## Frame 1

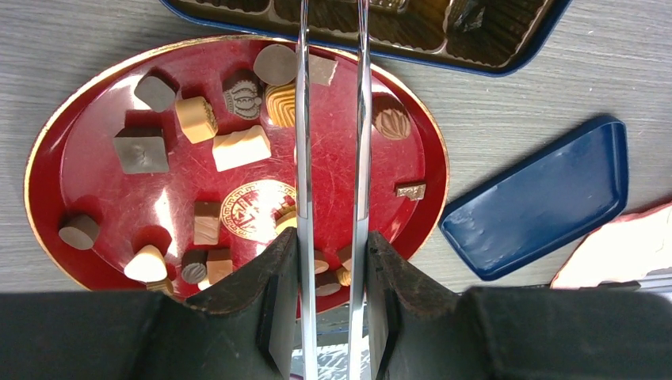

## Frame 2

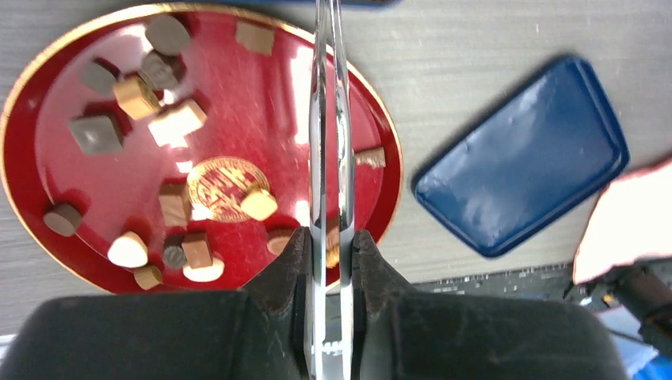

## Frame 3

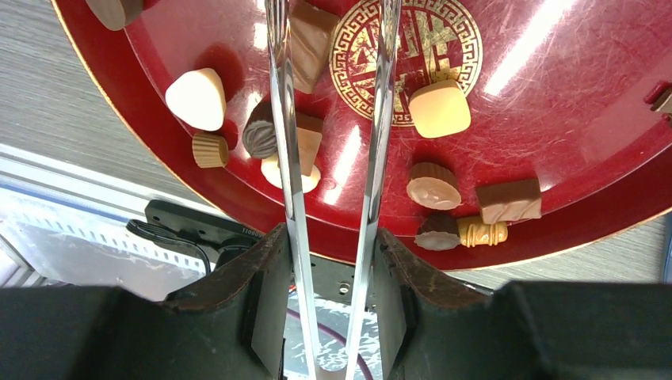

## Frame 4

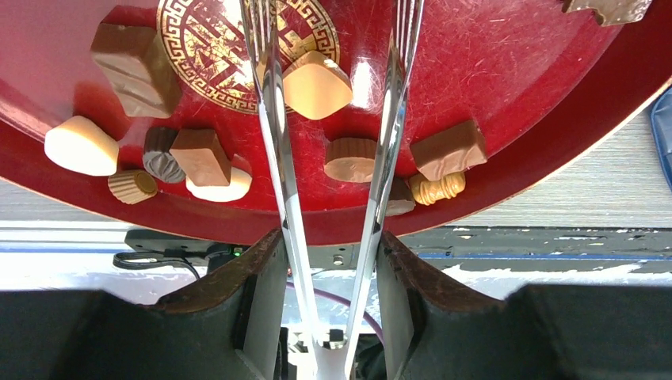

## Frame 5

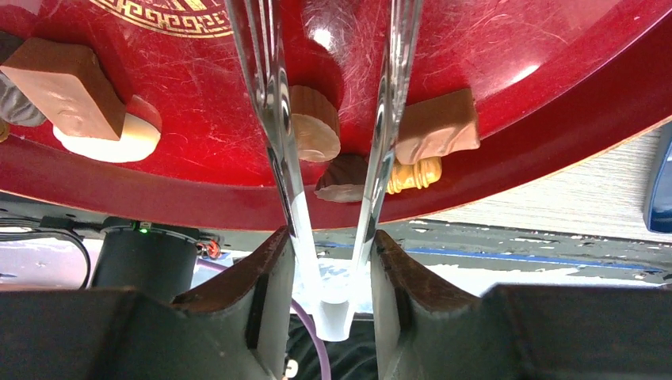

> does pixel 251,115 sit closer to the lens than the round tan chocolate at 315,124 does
no
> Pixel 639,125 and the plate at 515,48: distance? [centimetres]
4.6 cm
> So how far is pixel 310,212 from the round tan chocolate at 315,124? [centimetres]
About 8.2 cm, straight-line.
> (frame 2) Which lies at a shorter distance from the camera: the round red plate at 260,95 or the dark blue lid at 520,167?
The round red plate, it seems.
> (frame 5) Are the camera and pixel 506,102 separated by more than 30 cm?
no
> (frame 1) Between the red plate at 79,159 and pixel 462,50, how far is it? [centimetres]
They're about 24.5 cm apart.
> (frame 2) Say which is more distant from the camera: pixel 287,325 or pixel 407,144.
I'd go with pixel 407,144.
